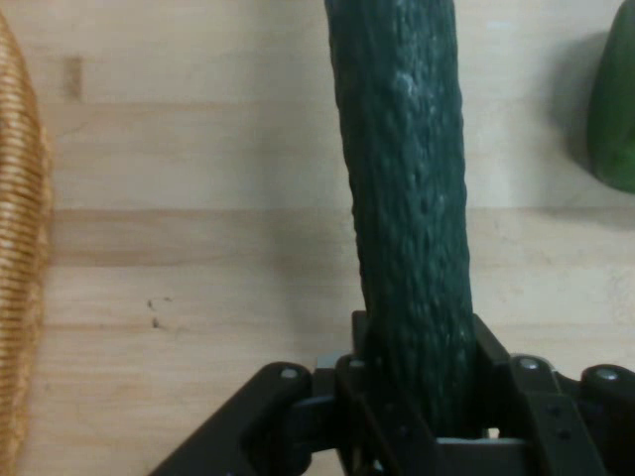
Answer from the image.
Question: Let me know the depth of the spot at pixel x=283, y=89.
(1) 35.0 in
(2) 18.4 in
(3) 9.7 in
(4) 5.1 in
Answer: 3

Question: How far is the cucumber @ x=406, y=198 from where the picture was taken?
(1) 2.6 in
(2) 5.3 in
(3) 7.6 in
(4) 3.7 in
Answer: 2

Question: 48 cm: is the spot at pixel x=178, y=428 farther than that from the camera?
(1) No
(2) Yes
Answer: 1

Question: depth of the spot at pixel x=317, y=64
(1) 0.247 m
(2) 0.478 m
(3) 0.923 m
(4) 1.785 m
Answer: 1

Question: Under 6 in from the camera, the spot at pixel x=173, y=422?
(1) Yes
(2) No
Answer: 2

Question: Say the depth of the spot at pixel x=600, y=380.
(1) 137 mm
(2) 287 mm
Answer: 1

